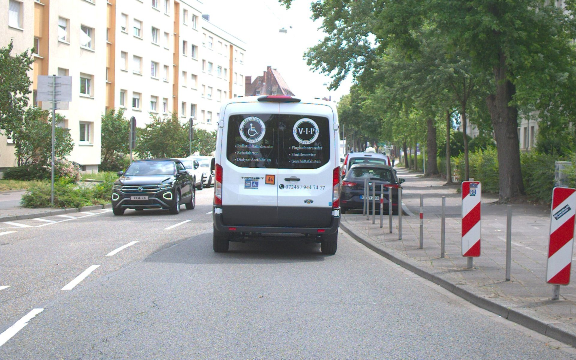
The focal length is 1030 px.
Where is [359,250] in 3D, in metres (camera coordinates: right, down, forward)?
(1.25, 1.26, 17.42)

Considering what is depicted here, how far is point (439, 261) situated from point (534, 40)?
17.3 m

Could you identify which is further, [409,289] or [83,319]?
[409,289]

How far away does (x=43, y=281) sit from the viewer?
1259 centimetres

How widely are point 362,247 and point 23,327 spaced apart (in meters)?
9.85

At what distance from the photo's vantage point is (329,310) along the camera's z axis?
34.4 ft

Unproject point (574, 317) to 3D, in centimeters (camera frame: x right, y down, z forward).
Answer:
(283, 138, 1007)

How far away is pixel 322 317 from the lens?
10.1 metres

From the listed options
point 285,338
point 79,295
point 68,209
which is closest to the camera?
point 285,338

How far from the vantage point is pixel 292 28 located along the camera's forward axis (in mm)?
60853

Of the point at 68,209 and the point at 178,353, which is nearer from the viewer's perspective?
the point at 178,353

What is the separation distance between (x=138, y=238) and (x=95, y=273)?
6139 millimetres

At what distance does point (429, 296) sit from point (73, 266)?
5.27m

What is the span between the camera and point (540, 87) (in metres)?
30.9

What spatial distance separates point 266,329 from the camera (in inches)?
364

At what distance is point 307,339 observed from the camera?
28.7 feet

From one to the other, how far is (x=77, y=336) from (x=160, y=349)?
3.07 feet

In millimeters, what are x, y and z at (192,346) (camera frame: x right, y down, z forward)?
(-759, 1371, 8361)

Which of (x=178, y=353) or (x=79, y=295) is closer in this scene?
(x=178, y=353)

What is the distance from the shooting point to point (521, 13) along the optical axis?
29.9 meters

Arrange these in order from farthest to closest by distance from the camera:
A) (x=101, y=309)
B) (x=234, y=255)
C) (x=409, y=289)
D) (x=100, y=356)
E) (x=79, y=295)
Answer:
(x=234, y=255) → (x=409, y=289) → (x=79, y=295) → (x=101, y=309) → (x=100, y=356)

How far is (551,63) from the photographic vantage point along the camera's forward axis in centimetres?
3101

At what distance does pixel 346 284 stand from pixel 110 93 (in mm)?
51483
